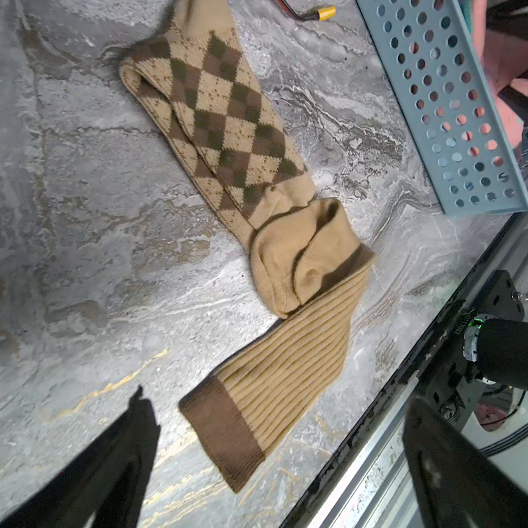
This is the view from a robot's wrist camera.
* **lateral correction for the tan-brown argyle sock (millimetres; count right as positive):** -62
* **end effector to the tan-brown argyle sock axial (millimetres):** 157
* **pre-approach TCP alignment for the light blue perforated plastic basket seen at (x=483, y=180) (millimetres; count right and down as positive):** [192, -16]
* **forward gap from the fingertips along the gripper's axis to the light blue perforated plastic basket (millimetres):** 216
